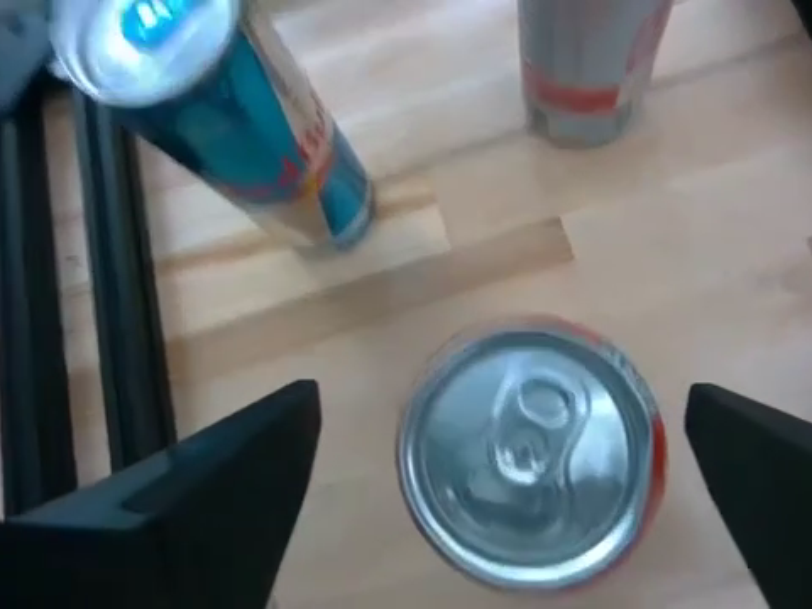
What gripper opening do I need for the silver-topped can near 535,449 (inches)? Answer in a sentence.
The silver-topped can near 535,449 is approximately 2.3 in in width.

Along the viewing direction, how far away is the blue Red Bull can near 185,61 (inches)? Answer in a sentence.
The camera is separated from the blue Red Bull can near 185,61 by 5.5 in.

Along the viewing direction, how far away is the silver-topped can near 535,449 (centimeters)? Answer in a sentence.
The camera is separated from the silver-topped can near 535,449 by 12.2 cm.

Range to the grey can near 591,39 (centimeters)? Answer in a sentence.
Along the camera's viewing axis, the grey can near 591,39 is 18.5 cm out.

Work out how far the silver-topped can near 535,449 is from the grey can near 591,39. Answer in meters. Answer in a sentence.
Measured in 3D, the distance from the silver-topped can near 535,449 to the grey can near 591,39 is 0.141 m.

